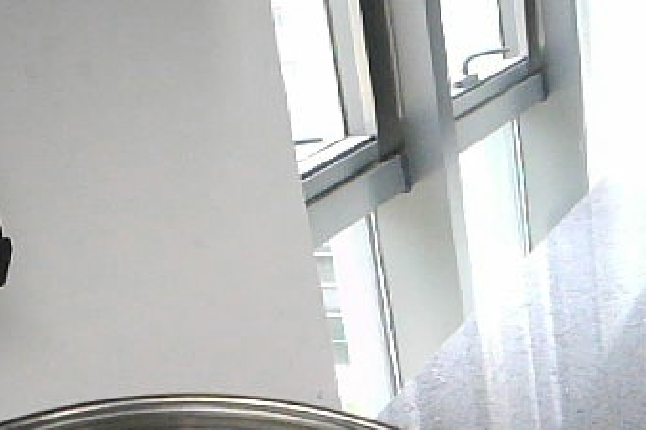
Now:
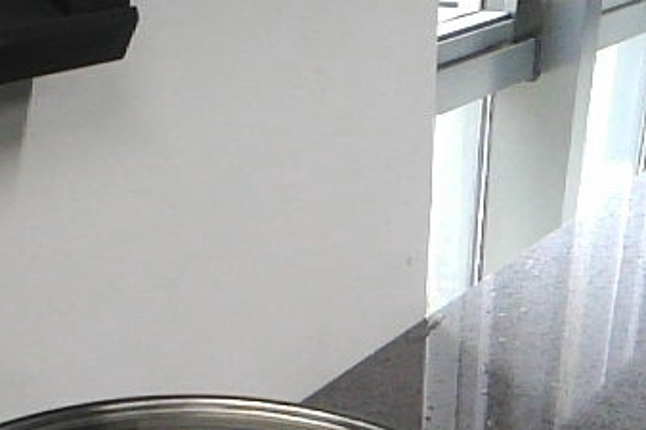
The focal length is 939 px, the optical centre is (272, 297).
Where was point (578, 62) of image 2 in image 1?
[444, 167]
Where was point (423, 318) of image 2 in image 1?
out of view
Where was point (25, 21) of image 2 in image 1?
out of view
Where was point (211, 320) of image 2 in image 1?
out of view
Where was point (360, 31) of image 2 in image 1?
[228, 199]
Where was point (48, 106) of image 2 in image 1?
out of view
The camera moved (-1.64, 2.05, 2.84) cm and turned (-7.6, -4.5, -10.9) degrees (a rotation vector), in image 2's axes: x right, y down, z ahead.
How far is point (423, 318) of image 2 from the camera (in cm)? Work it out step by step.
Same point in image 1: out of view, so can't triangulate
Depth: about 84.2 cm
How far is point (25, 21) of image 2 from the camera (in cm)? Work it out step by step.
Same point in image 1: out of view, so can't triangulate
Depth: about 37.3 cm
